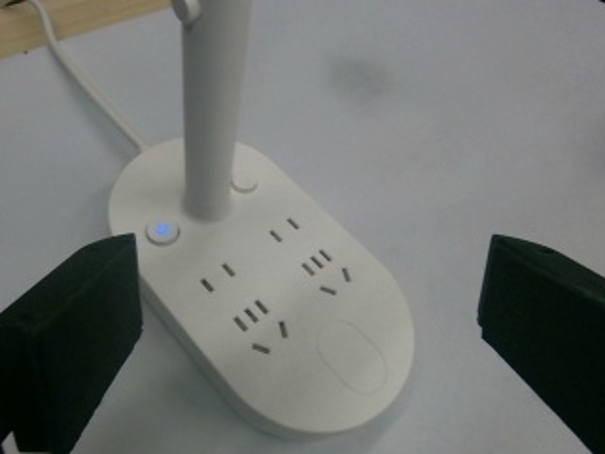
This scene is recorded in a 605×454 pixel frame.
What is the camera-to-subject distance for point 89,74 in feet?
0.939

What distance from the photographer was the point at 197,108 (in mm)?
150

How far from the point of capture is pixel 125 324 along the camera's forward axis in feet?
0.274

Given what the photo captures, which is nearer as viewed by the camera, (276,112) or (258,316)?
(258,316)

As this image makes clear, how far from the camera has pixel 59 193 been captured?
23.2 centimetres

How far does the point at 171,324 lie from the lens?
0.189 m

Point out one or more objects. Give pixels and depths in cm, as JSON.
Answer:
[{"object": "lit blue button", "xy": [165, 231], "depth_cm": 19.6}]

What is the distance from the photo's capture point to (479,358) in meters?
0.236

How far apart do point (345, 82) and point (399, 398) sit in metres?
0.243

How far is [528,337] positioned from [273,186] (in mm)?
162

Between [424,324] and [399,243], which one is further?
[399,243]

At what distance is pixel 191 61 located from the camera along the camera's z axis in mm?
136

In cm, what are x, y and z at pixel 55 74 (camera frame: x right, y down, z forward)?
(-17.6, -10.9, 27.9)

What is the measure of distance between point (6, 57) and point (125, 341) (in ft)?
1.049

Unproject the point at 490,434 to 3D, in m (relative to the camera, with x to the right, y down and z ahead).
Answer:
(0.095, 0.105, 0.215)

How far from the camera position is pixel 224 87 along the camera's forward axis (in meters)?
0.143

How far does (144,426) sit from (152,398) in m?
0.012

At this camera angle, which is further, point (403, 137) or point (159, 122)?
point (403, 137)
